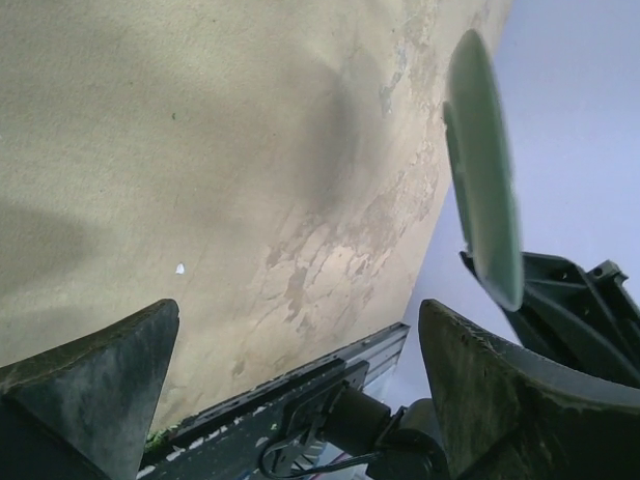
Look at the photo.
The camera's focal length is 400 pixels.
Comparing the spot at pixel 234,63 with the spot at pixel 612,230, the nearer to the camera is the spot at pixel 234,63.
The spot at pixel 299,87 lies at roughly 9.1 inches from the camera.
Measured from the camera, the farther of the spot at pixel 79,452 and the spot at pixel 37,29 is the spot at pixel 37,29.
The spot at pixel 327,99 is at a depth of 10.3 inches.
